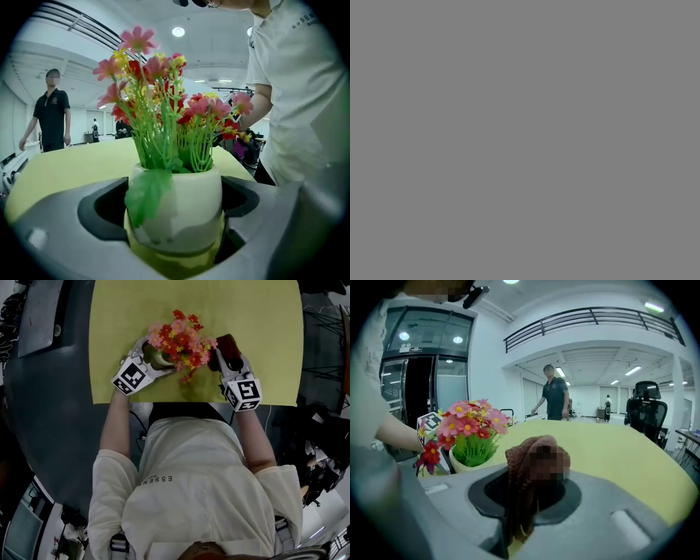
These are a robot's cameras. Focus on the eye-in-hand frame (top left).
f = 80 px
The z-distance from the camera to the spot at pixel x=197, y=91 is 3.69 metres.
Straight-line distance, the spot at pixel x=186, y=84 to the spot at pixel x=197, y=91: 0.72 metres.
Along the camera's viewing axis, the spot at pixel x=186, y=84 is 3.83 metres out.
